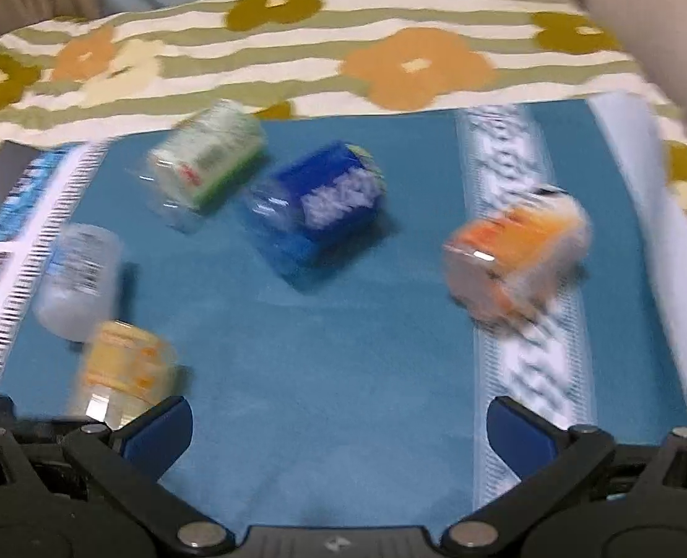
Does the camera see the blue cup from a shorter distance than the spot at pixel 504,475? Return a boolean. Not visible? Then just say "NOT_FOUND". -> False
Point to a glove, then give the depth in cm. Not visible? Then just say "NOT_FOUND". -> NOT_FOUND
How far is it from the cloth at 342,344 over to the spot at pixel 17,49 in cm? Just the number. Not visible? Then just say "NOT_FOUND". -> 153.6
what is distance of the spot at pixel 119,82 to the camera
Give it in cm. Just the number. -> 93.7
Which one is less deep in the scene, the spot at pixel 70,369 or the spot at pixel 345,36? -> spot at pixel 70,369
